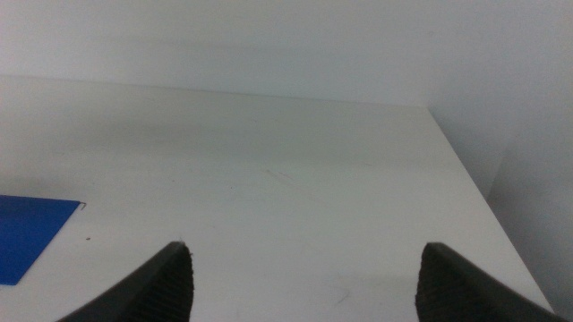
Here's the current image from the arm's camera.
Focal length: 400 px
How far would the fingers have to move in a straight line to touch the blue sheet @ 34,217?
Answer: 32 cm
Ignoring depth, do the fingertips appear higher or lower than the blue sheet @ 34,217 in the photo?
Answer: lower
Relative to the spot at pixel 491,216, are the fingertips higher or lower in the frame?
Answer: lower
